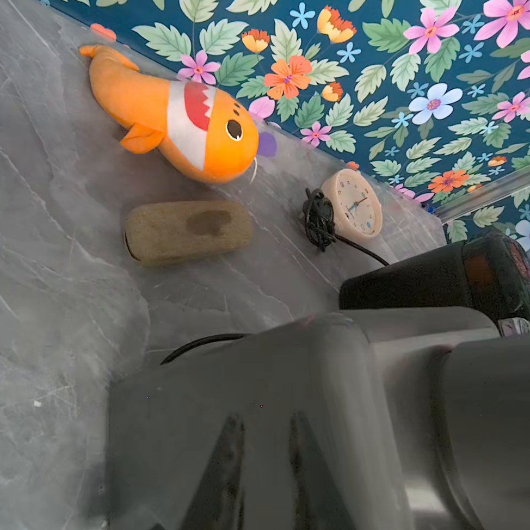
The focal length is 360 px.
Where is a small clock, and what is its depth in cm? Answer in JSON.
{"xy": [346, 188], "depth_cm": 64.5}
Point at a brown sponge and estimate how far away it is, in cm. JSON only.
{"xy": [172, 233], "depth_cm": 38.6}
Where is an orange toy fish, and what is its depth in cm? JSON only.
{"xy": [183, 117], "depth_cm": 39.3}
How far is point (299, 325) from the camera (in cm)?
14.9
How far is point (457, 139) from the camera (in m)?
0.73
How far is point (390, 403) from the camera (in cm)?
13.9
